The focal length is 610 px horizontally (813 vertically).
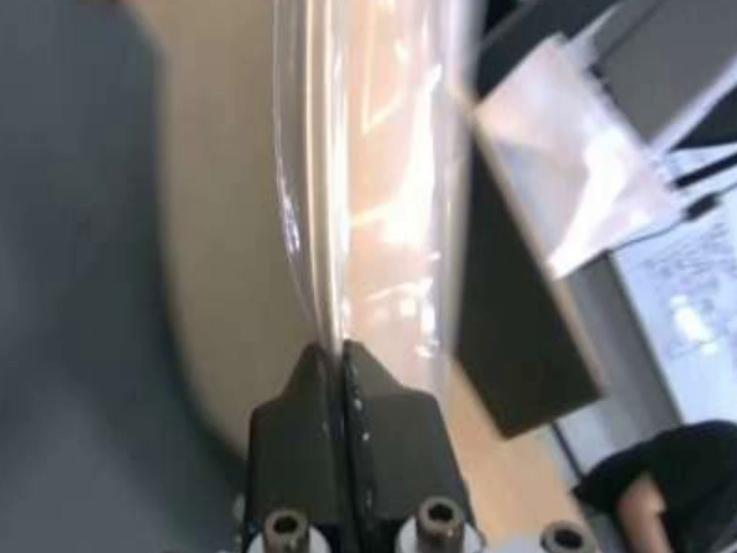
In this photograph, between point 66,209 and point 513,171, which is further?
point 513,171

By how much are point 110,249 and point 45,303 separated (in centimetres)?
3.4

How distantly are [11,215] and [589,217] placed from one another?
1.155 feet

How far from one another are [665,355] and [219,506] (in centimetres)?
266.1

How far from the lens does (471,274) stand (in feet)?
1.329

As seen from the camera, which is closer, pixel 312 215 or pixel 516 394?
pixel 312 215

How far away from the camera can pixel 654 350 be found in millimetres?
2545

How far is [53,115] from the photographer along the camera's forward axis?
187mm

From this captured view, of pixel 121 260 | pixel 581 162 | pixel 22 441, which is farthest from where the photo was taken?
pixel 581 162

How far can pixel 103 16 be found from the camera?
0.761 ft

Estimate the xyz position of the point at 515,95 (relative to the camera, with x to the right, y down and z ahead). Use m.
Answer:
(0.086, -0.081, 0.383)

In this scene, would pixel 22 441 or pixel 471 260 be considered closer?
pixel 22 441

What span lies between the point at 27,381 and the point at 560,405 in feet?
1.253

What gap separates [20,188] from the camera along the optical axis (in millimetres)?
164

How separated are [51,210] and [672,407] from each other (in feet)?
9.699

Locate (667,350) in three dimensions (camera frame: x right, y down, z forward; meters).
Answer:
(1.168, 0.228, 2.537)

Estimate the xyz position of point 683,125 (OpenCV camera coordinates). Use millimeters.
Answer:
(460, -165, 971)

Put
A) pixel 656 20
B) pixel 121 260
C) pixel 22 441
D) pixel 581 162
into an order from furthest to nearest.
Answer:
pixel 656 20 → pixel 581 162 → pixel 121 260 → pixel 22 441

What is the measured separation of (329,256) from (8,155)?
10.0cm

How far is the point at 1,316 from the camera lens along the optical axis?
0.469 feet

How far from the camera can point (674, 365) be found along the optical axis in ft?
8.396

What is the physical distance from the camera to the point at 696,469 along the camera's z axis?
1.772 metres

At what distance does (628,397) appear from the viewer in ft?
9.135
